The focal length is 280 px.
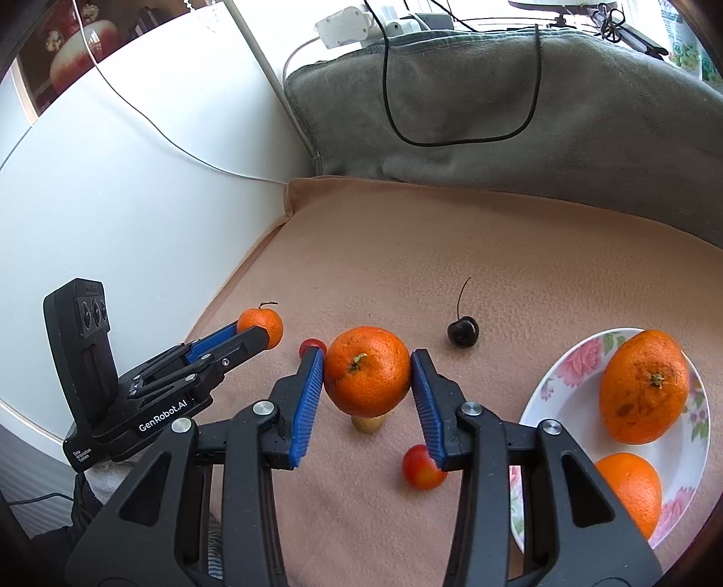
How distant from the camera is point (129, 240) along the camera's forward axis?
0.246m

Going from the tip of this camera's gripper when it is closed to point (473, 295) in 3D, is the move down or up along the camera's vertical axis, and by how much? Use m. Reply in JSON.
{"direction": "up", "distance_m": 0.028}

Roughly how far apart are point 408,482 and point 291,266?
288mm

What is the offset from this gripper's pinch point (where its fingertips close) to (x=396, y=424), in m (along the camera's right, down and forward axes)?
(0.024, 0.068, 0.063)

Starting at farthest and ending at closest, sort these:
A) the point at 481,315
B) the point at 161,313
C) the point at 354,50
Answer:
the point at 161,313 > the point at 354,50 > the point at 481,315

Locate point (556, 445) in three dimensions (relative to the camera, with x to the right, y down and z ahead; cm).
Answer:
(5.4, 4.5, 5.5)

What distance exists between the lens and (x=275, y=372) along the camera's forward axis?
0.261 meters

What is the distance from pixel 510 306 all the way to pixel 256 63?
0.462m

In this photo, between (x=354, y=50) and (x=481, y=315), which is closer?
(x=481, y=315)

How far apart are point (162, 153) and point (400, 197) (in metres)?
0.320

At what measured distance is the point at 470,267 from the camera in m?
0.256

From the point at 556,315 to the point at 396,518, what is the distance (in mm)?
202

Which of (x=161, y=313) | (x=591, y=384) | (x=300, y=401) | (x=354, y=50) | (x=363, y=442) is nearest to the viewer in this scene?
(x=300, y=401)

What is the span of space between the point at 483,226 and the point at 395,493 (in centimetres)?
26.6

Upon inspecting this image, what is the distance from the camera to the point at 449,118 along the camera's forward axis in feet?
0.794

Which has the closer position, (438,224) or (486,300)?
(486,300)

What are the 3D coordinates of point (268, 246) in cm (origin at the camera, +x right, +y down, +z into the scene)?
(-14.6, -6.0, 40.4)

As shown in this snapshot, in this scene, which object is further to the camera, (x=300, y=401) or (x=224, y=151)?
(x=224, y=151)

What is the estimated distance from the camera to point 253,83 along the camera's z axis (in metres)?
0.308

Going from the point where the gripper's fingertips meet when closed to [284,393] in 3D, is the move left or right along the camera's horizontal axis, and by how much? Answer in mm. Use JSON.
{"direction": "left", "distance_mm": 28}

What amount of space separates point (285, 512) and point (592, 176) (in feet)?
1.330

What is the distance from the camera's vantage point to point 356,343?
0.367 feet

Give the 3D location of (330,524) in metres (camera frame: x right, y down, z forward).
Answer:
(-0.025, 0.179, 0.151)

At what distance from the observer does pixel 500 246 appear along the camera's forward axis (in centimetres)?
25.6

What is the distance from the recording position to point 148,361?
184 millimetres

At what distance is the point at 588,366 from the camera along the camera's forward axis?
0.468ft

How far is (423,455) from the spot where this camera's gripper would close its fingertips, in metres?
0.082
